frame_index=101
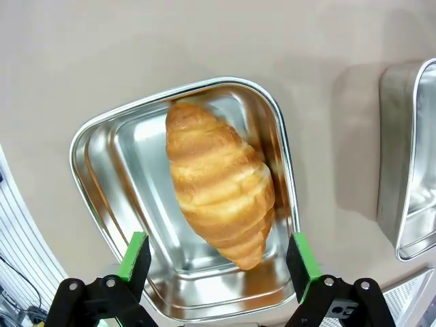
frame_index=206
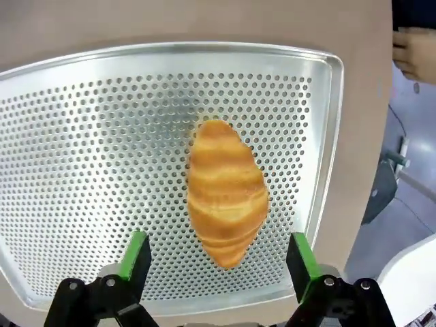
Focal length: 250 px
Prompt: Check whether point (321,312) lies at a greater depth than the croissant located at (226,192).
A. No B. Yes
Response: A

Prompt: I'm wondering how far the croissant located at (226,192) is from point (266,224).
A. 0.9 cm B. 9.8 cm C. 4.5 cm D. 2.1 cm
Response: B

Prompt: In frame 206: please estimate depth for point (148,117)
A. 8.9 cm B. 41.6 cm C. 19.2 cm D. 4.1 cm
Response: C

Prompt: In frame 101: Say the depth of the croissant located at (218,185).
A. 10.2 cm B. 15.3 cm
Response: B

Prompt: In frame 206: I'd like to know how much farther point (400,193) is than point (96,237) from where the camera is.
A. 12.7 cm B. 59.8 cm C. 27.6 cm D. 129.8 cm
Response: D

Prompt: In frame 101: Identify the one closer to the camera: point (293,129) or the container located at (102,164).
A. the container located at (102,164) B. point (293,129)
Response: A

